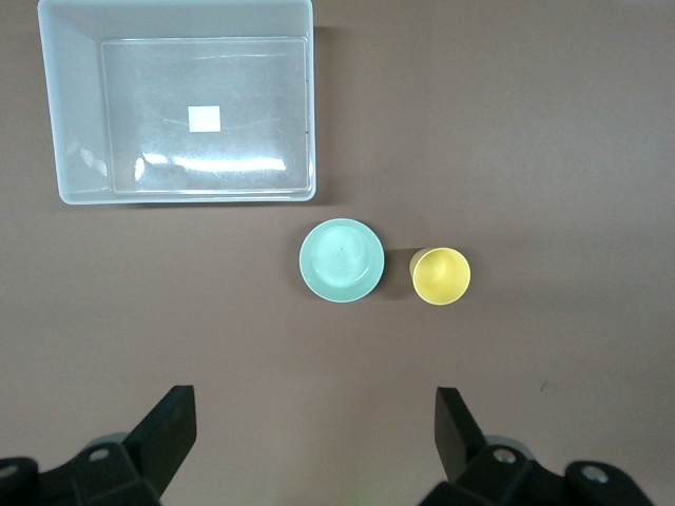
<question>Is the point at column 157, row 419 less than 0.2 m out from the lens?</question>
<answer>yes</answer>
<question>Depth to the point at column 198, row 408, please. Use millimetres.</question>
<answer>~659 mm</answer>
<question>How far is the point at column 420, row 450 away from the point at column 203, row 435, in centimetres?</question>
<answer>~35.9 cm</answer>
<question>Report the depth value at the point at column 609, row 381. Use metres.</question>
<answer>~0.658 m</answer>
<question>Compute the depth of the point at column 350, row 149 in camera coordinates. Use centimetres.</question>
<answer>~59.9 cm</answer>
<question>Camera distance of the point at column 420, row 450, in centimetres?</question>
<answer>~67.4 cm</answer>
